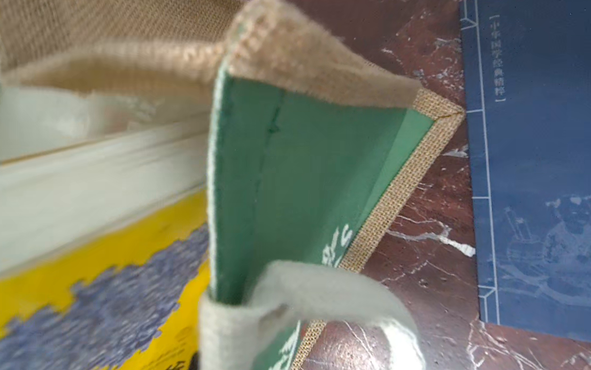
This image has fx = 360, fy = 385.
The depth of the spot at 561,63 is 9.1 inches.
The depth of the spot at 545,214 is 9.3 inches.
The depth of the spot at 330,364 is 11.8 inches.
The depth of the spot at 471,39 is 9.8 inches.
